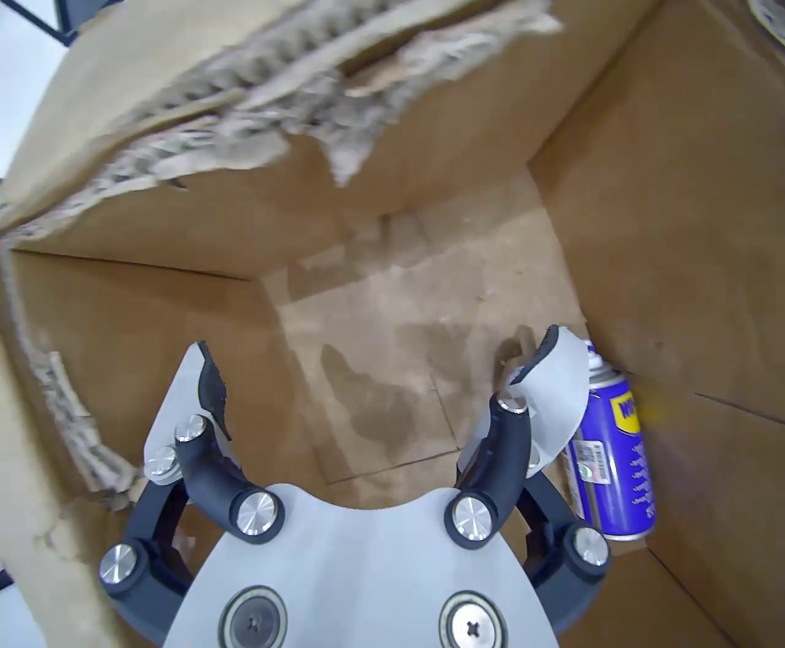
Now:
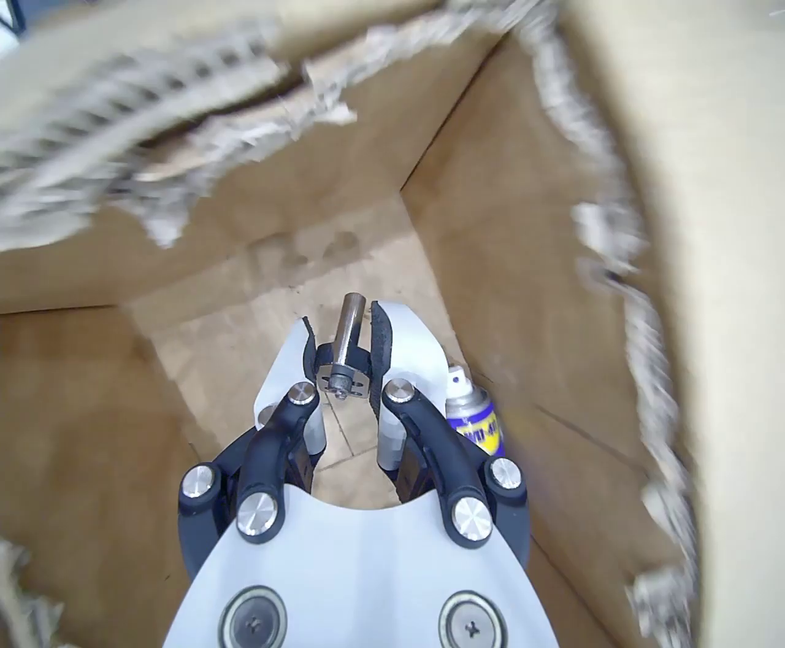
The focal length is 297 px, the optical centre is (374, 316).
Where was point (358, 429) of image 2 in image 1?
hidden
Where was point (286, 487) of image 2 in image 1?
on the gripper
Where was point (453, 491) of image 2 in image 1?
on the gripper
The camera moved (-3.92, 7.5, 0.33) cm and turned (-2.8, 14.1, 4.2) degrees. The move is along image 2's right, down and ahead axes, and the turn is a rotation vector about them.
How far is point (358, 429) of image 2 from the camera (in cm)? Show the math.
In image 1: hidden, so can't triangulate
Depth ≈ 23.0 cm
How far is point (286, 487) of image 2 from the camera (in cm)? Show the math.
In image 1: it moves with the camera, so can't triangulate
Depth ≈ 6.9 cm
